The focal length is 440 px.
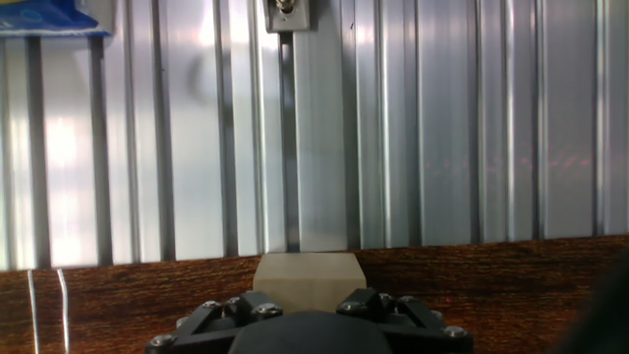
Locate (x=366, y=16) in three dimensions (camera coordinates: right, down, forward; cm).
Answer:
(3.1, -10.0, 28.4)

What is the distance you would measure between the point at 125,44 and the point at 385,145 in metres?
0.18

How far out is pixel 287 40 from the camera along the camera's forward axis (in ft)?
0.94

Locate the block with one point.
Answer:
[307, 275]

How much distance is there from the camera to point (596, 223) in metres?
0.29

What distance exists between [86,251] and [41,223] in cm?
3.3

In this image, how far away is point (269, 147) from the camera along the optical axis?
0.29m

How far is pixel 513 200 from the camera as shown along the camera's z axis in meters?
0.29

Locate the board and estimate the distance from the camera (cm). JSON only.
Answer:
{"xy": [511, 285], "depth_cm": 29.1}

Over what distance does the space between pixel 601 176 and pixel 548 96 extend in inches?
2.48

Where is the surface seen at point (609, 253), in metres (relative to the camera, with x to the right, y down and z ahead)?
(0.191, 0.052, 0.291)

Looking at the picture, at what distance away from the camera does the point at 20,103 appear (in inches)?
11.08

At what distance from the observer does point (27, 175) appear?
11.15 inches

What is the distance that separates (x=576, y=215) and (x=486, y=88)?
0.335ft

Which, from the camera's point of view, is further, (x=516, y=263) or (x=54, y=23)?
(x=516, y=263)

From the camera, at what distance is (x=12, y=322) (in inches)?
11.19

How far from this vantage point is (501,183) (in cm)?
29.0
